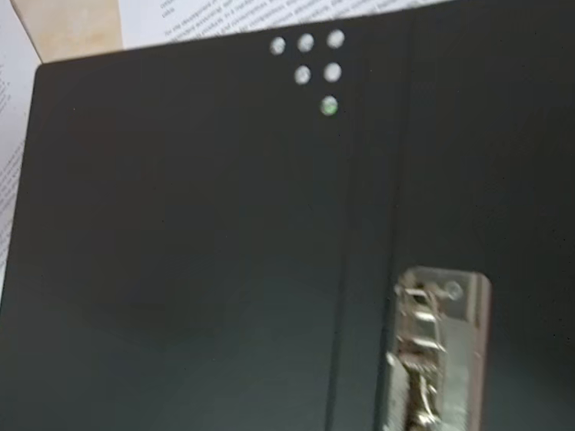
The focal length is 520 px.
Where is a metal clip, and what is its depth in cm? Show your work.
Pixel: (441, 300)
Edges: (383, 423), (478, 429)
Size in the image = √((478 − 383)² + (429 − 423)²) = 95 px
Physical size ≈ 3.2 cm
Depth = focal length × physical size ÷ size in the image = 520 × 3.2 ÷ 95 = 17.5 cm
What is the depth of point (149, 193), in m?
0.284
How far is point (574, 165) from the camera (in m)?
0.176
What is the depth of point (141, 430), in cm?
25.9
